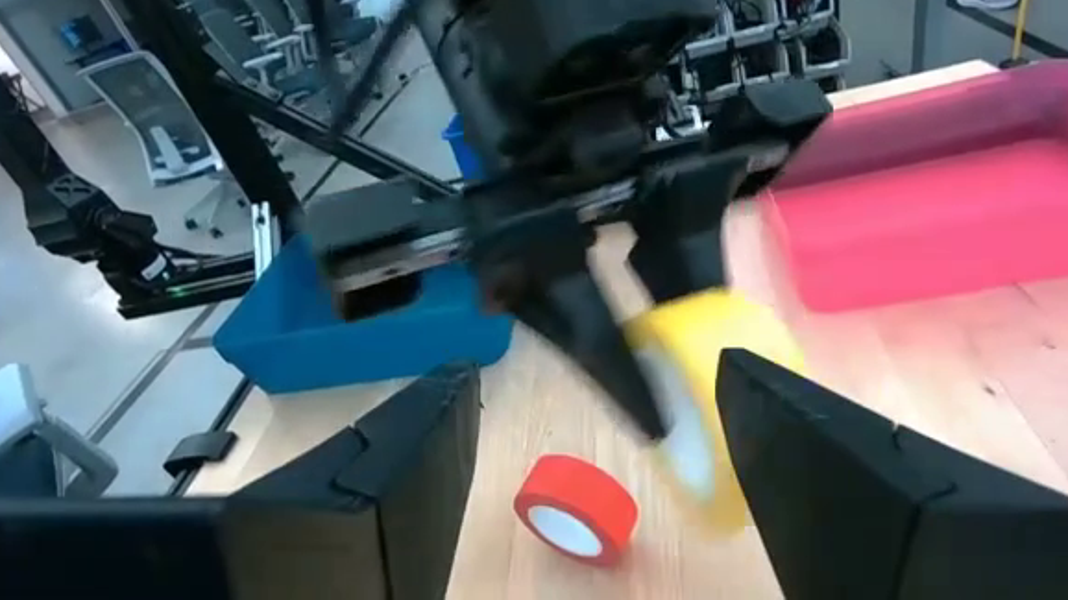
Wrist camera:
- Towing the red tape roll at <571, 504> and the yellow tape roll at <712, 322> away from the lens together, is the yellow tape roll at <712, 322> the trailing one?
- Yes
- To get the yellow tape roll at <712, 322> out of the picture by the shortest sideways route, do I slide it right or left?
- Right
